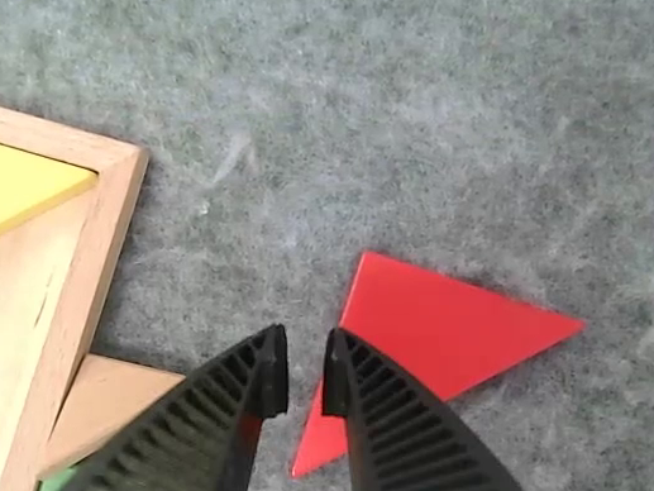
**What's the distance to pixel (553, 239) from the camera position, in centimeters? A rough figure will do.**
From the viewpoint of this photo, pixel (553, 239) is 18 cm away.

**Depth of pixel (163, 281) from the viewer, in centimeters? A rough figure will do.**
The distance between the lens and pixel (163, 281) is 17 cm.

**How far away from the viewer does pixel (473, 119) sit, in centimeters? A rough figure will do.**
From where the picture was taken, pixel (473, 119) is about 18 cm away.

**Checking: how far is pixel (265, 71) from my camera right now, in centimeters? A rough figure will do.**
Measured from the camera, pixel (265, 71) is 18 cm away.

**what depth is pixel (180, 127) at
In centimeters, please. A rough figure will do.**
Seen from the camera, pixel (180, 127) lies at a depth of 18 cm.

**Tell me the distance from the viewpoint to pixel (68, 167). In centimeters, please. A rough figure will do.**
Pixel (68, 167) has a depth from the camera of 17 cm.

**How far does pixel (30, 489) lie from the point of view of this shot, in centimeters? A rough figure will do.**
The camera sees pixel (30, 489) at a depth of 16 cm.

